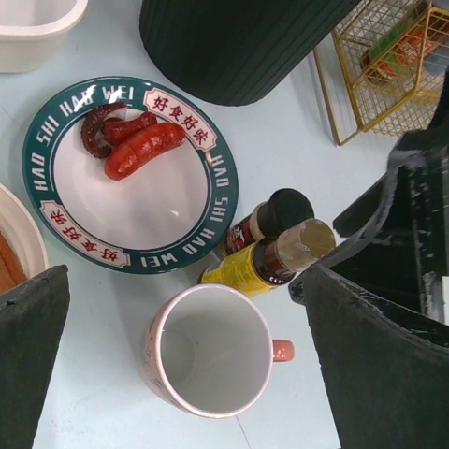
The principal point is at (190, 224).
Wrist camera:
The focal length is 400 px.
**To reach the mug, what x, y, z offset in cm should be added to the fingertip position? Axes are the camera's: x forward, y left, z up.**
(16.9, -1.8, -8.1)

